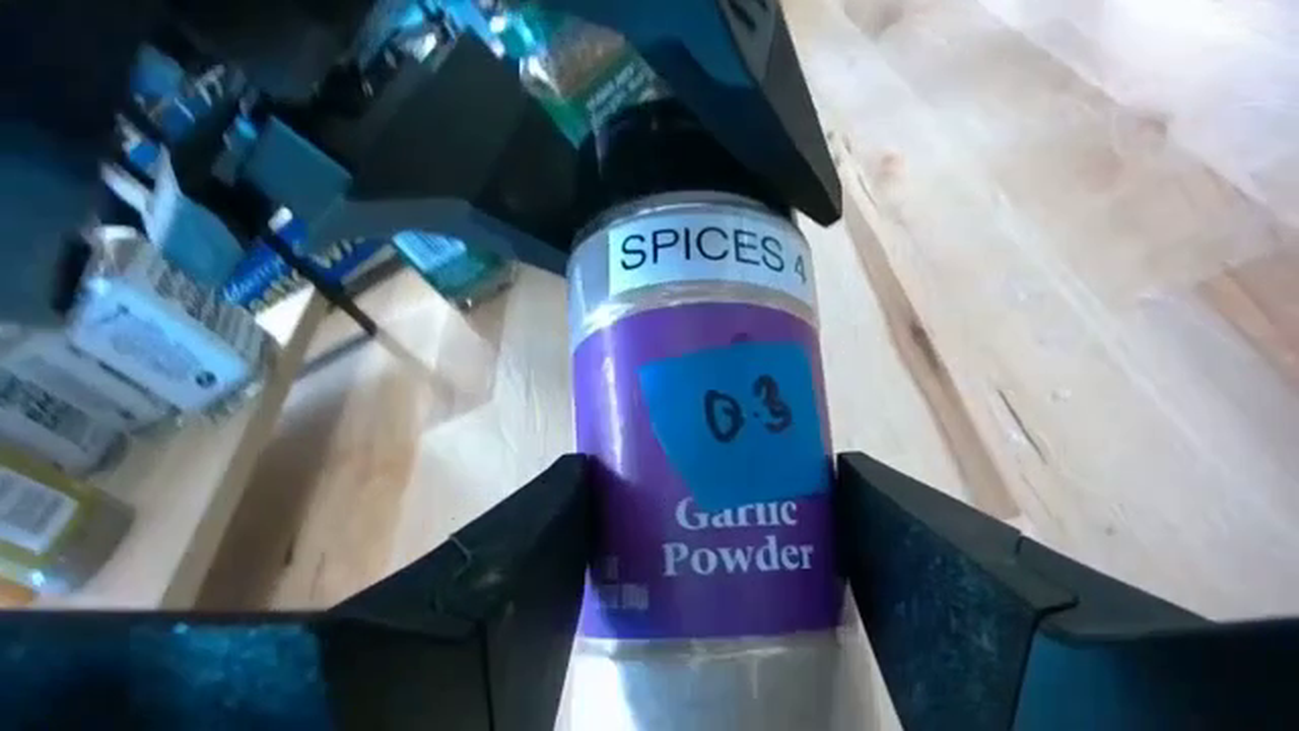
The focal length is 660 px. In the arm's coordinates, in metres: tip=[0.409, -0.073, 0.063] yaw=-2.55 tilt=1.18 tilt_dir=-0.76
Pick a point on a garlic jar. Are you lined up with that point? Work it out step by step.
Garlic jar: at (711, 435)
Spot straight below the gripper: (714, 485)
Offset right in the image: about 0.007 m
Offset up in the image: about -0.004 m
Image right, in the arm's axes = (cos(yaw), sin(yaw)) = (cos(-2.55), sin(-2.55)) = (-0.830, -0.558)
Image up, in the arm's axes = (-sin(yaw), cos(yaw)) = (0.558, -0.830)
Move = offset right * image right + offset up * image up = 0.007 * (-0.830, -0.558) + (-0.004) * (0.558, -0.830) = (-0.008, -0.001) m
Goal = tip + move = (0.409, -0.073) + (-0.008, -0.001) = (0.401, -0.074) m
Length of the move = sqrt((-0.008)^2 + (-0.001)^2) = 0.008 m
Lined up (within 0.02 m)? 0.008 < 0.02, so yes
